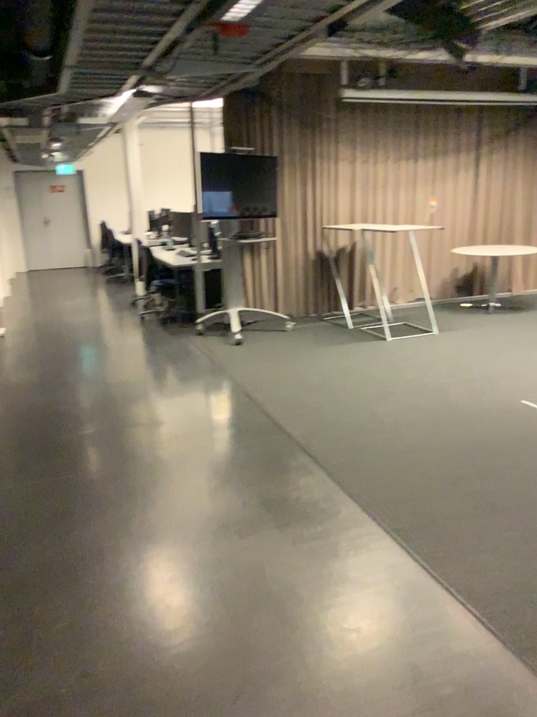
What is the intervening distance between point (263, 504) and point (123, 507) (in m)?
0.70

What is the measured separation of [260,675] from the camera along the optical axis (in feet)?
6.29

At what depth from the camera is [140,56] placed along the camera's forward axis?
2613mm

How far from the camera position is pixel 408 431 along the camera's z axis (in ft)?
12.5

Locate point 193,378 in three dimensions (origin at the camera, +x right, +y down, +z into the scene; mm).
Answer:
(-623, 230, 4953)

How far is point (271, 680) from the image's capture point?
1.89 meters

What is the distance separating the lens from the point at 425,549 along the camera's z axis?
2549mm

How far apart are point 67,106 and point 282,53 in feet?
5.76

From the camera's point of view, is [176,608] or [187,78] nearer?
[176,608]

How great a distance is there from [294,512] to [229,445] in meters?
0.90

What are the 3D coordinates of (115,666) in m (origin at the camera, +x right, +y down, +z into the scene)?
(-0.51, 1.05, 1.96)

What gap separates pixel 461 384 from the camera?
4617 mm

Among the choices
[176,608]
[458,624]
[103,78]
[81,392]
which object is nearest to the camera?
[458,624]

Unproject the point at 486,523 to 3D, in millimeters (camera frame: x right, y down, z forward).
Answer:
(1008, 795, 2715)

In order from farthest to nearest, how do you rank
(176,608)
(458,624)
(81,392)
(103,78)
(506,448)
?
(81,392) > (506,448) > (103,78) > (176,608) > (458,624)

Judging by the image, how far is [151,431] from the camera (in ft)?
12.8

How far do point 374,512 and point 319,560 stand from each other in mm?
472

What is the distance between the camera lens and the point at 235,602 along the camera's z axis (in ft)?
7.42

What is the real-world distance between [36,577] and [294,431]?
1.87 meters

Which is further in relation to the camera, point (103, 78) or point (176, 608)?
point (103, 78)

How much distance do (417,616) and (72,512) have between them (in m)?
1.71

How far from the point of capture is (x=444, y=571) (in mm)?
2393
